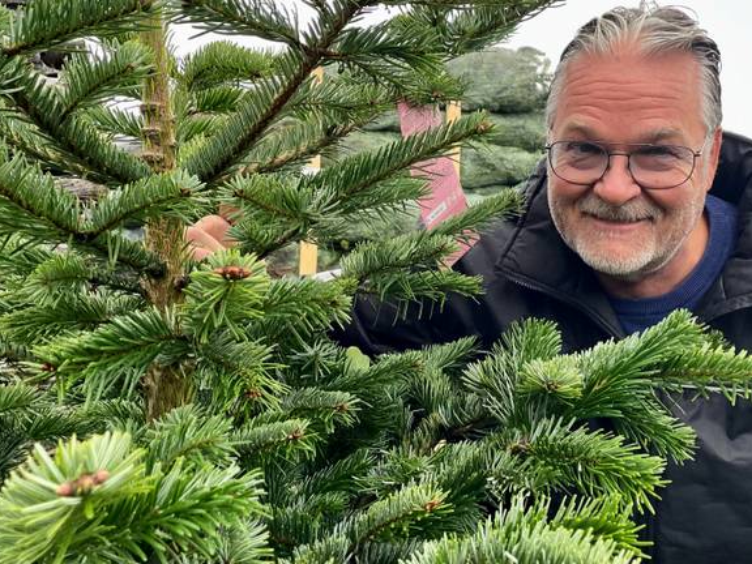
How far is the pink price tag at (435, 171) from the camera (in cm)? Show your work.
Endpoints: (405, 102), (434, 226)
Actual span ≈ 28.5 cm
Span in pixels = √((434 - 405)² + (226 - 102)²) = 127 px
Focal length ≈ 770 px
Distance = focal length · actual span / span in pixels = 770 · 28.5 / 127 = 172.8 cm
